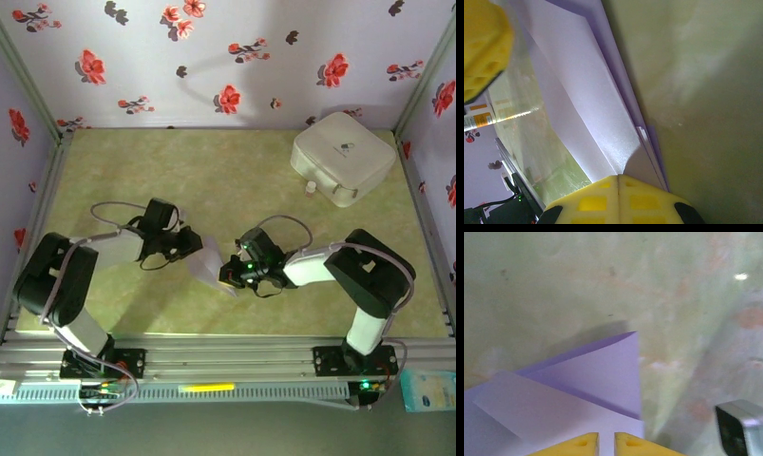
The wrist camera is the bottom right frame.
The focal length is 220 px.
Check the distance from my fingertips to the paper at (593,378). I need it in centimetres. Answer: 2.9 centimetres.
